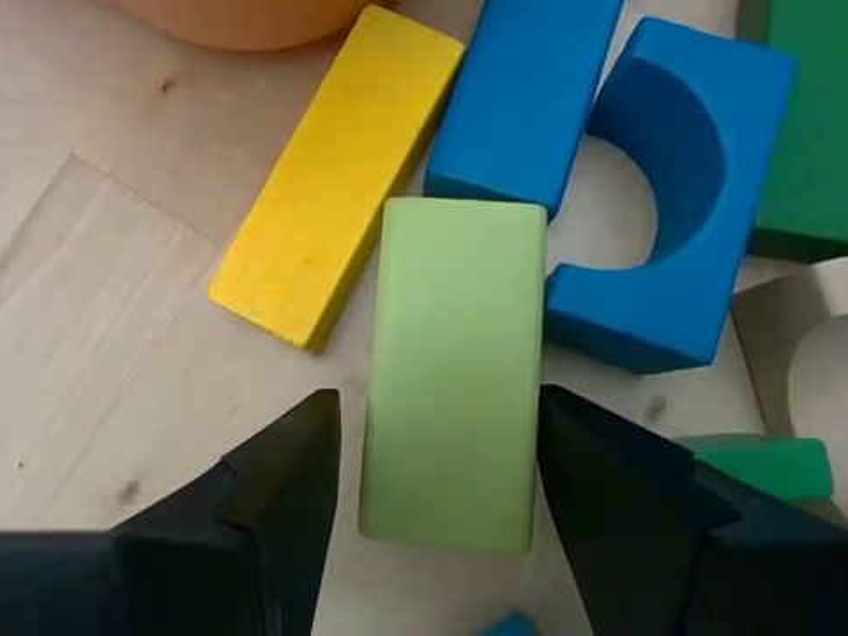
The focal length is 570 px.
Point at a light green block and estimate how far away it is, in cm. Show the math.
Position in the image: (458, 320)
Edges: (444, 547), (463, 201)
Size in the image = √((463 - 444)² + (547 - 201)²) = 347 px
Actual size ≈ 6.0 cm
Depth = focal length · actual size / size in the image = 570 · 6.0 / 347 = 9.9 cm
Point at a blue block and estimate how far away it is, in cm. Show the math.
Position in the image: (513, 124)
Edges: (459, 77), (585, 118)
Size in the image = √((585 - 459)² + (118 - 77)²) = 133 px
Actual size ≈ 2.6 cm
Depth = focal length · actual size / size in the image = 570 · 2.6 / 133 = 11.1 cm
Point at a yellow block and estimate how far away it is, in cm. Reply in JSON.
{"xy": [301, 246], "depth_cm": 12.0}
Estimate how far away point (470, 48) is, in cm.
11.6
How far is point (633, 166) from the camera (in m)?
0.133
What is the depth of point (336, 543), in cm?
12.3
